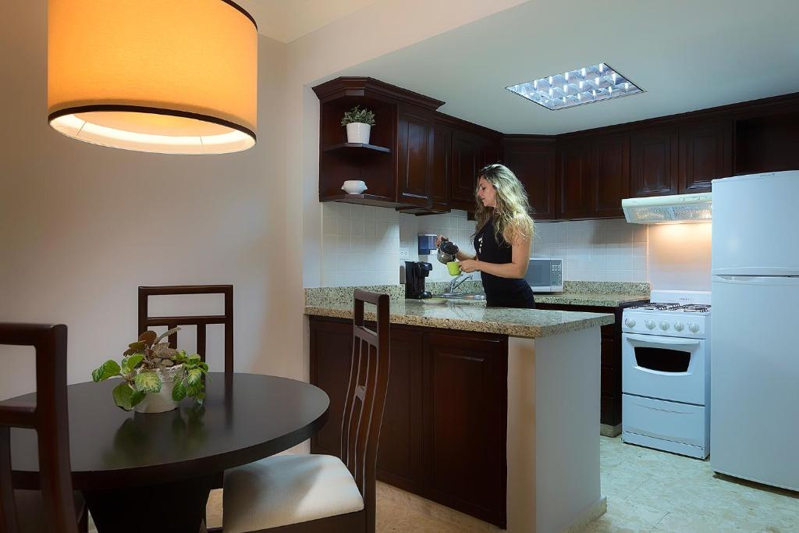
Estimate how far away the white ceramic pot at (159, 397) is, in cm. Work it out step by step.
Edges: (162, 368), (162, 412)
Actual size ≈ 12.2 cm
Apparent size = 412 − 368 = 44 px
Focal length ≈ 530 px
Distance = focal length × actual size / apparent size = 530 × 12.2 / 44 = 147.0 cm
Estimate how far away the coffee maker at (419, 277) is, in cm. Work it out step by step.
Edges: (418, 261), (418, 298)
Actual size ≈ 25.4 cm
Apparent size = 298 − 261 = 37 px
Distance = focal length × actual size / apparent size = 530 × 25.4 / 37 = 363.8 cm
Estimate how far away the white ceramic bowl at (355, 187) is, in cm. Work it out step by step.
Edges: (340, 188), (367, 188)
Actual size ≈ 15.3 cm
Apparent size = 367 − 340 = 27 px
Distance = focal length × actual size / apparent size = 530 × 15.3 / 27 = 300.3 cm
